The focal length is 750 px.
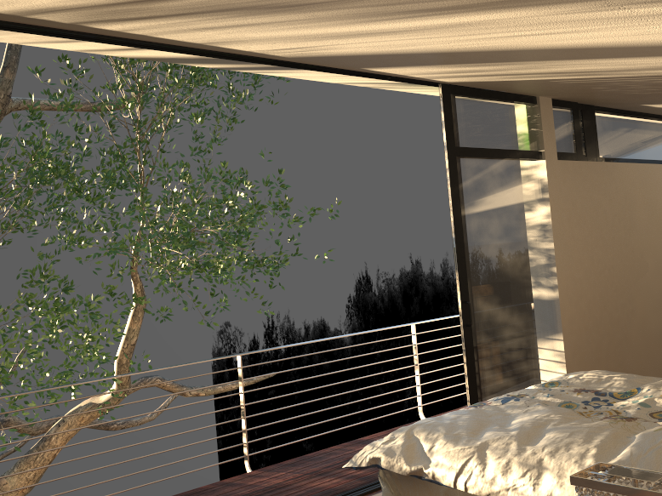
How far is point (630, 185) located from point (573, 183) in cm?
88

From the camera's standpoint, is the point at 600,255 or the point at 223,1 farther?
the point at 600,255

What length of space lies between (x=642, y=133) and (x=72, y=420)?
27.5ft

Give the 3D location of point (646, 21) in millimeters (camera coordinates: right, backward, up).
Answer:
(1208, -2764, 867)

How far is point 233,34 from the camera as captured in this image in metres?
3.40

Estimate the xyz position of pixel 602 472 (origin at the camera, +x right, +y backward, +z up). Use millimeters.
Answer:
(600, -1650, -496)

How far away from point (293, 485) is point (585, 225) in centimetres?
307

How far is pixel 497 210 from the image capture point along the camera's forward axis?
5300mm

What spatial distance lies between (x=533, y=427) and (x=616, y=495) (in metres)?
1.58

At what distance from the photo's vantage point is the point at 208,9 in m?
2.88

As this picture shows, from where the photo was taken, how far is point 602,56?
3.64 meters

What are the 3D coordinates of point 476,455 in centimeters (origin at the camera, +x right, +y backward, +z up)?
(58, -298, -82)

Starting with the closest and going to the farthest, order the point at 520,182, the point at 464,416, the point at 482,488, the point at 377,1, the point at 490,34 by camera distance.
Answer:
the point at 377,1 < the point at 482,488 < the point at 490,34 < the point at 464,416 < the point at 520,182

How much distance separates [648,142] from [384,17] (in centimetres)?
488

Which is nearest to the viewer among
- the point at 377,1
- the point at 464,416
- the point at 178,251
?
the point at 377,1

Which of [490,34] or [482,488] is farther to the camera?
[490,34]

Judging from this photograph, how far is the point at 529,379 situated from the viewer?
5404 millimetres

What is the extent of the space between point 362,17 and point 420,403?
3.97 metres

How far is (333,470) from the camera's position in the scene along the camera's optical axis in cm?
491

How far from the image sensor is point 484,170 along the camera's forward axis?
524 cm

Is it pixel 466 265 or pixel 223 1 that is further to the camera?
pixel 466 265

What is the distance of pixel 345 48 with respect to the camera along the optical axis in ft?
12.1

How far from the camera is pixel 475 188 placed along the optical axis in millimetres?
5164
